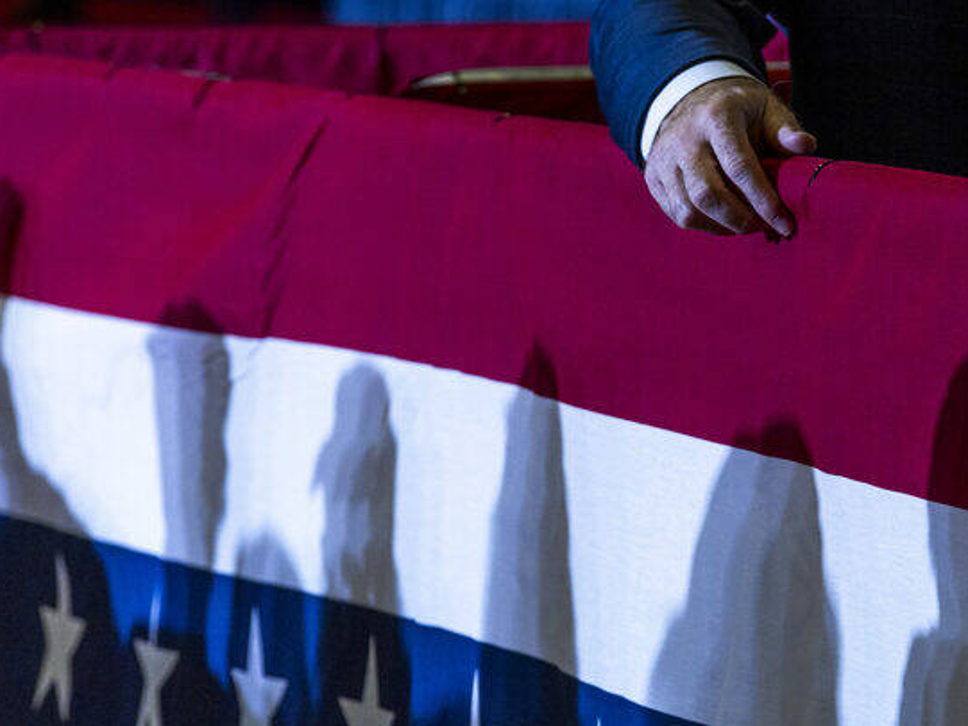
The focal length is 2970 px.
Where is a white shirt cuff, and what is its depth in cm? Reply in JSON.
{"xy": [682, 92], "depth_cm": 210.2}
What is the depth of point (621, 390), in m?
2.16
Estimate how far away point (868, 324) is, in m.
2.01
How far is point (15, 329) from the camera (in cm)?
257.3
